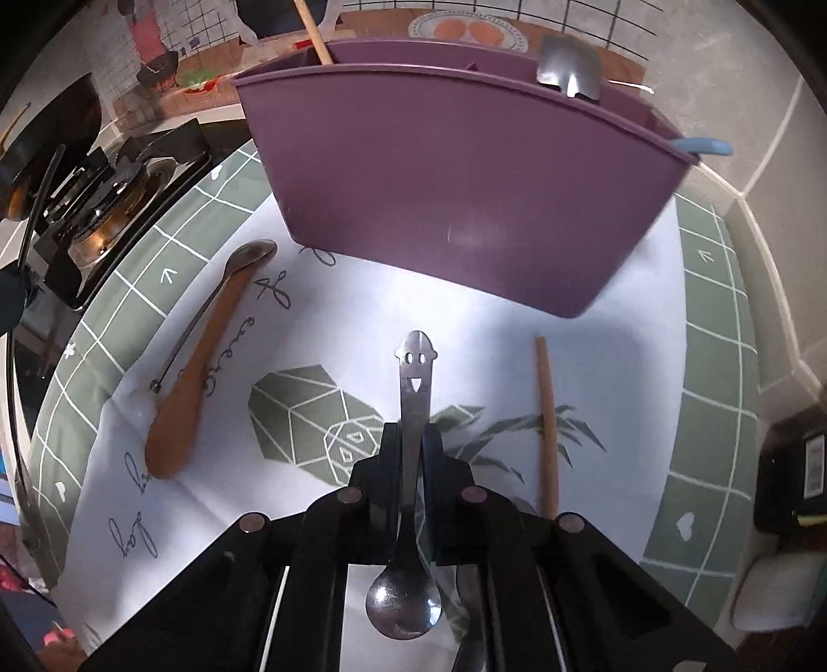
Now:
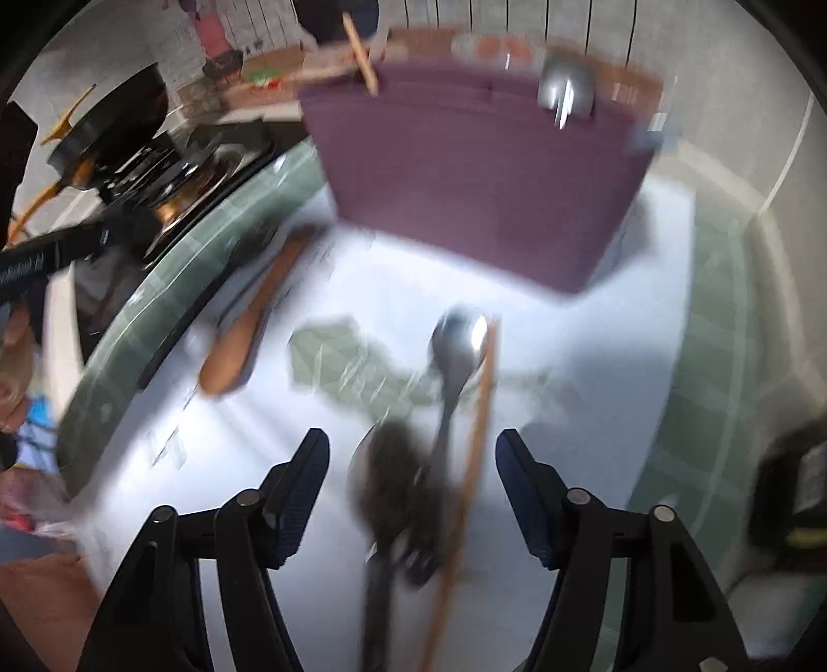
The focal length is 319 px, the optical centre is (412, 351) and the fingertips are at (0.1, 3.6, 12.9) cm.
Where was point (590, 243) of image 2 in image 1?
[607, 251]
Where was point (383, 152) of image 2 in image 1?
[345, 143]
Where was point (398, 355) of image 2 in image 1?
[382, 412]
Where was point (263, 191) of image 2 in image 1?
[199, 208]
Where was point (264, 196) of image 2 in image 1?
[200, 214]
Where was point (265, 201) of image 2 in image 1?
[202, 221]
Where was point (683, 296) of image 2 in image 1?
[679, 301]
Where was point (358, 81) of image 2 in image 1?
[310, 56]
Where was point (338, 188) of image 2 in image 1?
[287, 196]
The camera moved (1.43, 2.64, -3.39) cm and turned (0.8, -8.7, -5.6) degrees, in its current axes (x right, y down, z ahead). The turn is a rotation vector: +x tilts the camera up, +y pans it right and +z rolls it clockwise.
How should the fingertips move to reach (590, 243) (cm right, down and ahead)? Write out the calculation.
Same point in image 1: (607, 251)
Lens distortion: significant, but it mostly cancels in the depth
Without the rotation = (607, 251) rotated by (-0.8, 8.7, 5.6) degrees = (690, 269)
Shift in x = 690 - 590 = 100 px
Pixels from centre = 690 - 412 = 278 px
Depth = (focal length * move right - pixels from centre * move ahead) / shift = (319 * 1.43 - 278 * (-3.39)) / 100 = (456.17 - (-942.42)) / 100 = 1398.59 / 100 = 14.0 cm
Right of the camera ≈ 9.3 cm
Down from the camera ≈ -5.6 cm
Offset = (right, down, depth) - fingertips = (9.3, -5.6, 14.0) - (0.1, 3.6, 12.9) = (9.2, -9.2, 1.1) cm
Between the fingers? no
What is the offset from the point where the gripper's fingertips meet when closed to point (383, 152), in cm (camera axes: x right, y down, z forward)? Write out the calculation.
Same point in image 1: (345, 143)
Lens distortion: significant, but it mostly cancels in the depth
Without the rotation = (345, 143) rotated by (-0.8, 8.7, 5.6) degrees = (414, 149)
Shift in x = 414 - 383 = 31 px
Pixels from centre = 414 - 412 = 2 px
Depth = (focal length * move right - pixels from centre * move ahead) / shift = (319 * 1.43 - 2 * (-3.39)) / 31 = (456.17 - (-6.78)) / 31 = 462.95 / 31 = 14.9 cm
Right of the camera ≈ -1.6 cm
Down from the camera ≈ -10.8 cm
Offset = (right, down, depth) - fingertips = (-1.6, -10.8, 14.9) - (0.1, 3.6, 12.9) = (-1.7, -14.4, 2.0) cm
Between the fingers? no
